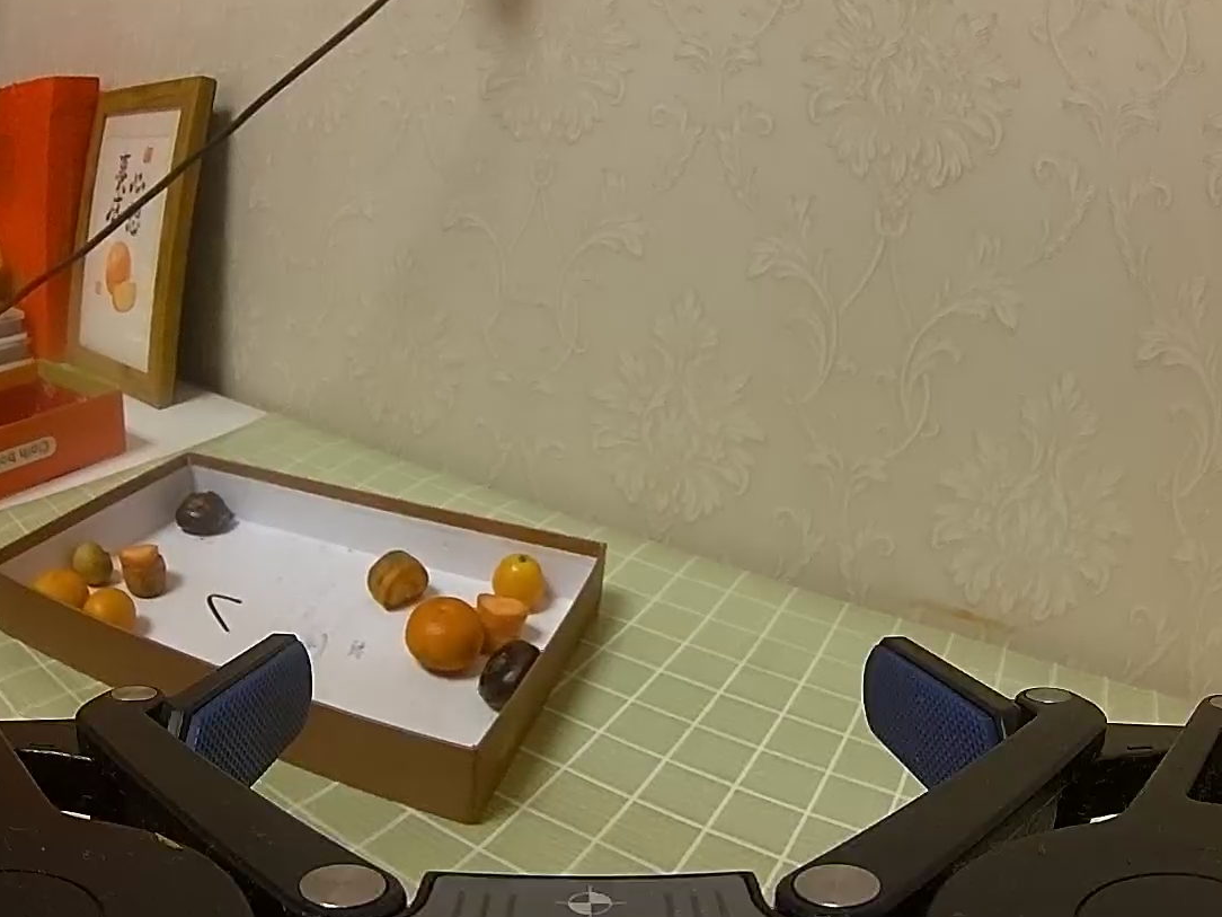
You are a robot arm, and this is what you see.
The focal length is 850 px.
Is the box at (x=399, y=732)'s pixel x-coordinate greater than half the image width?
no
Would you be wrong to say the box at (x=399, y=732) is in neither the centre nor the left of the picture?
yes
